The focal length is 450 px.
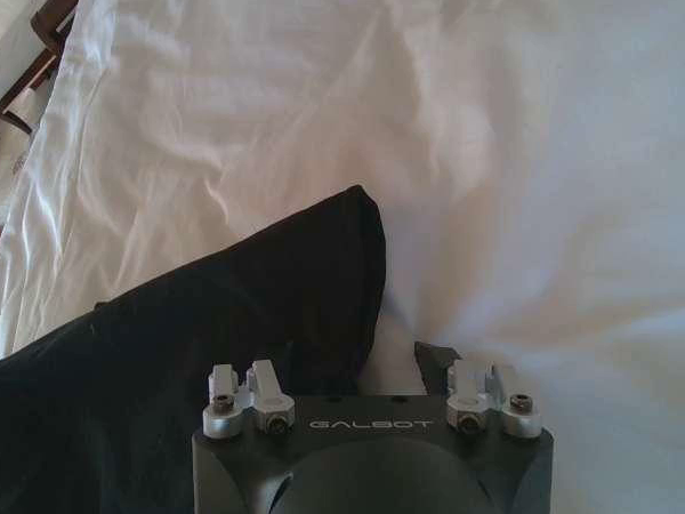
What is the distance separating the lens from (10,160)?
3393 mm

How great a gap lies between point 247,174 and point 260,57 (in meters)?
0.122

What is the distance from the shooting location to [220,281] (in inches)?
10.46

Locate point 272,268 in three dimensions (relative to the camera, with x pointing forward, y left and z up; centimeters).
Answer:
(25.3, 4.0, -0.7)

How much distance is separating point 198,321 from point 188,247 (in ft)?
0.296

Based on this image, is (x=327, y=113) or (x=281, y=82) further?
(x=281, y=82)

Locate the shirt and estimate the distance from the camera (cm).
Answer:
[201, 354], 26.2 cm

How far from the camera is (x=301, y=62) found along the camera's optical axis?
0.350m

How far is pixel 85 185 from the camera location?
1.612 ft

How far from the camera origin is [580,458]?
0.509ft

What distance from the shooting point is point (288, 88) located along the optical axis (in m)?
0.349

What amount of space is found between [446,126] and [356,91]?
85 millimetres

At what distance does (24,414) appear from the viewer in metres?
0.305

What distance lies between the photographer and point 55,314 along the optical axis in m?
0.412

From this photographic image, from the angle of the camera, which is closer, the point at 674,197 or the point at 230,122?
the point at 674,197

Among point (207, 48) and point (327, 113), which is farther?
point (207, 48)

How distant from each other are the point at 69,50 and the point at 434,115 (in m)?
0.896

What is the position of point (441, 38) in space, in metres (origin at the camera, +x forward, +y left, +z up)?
(0.267, -0.059, 0.131)
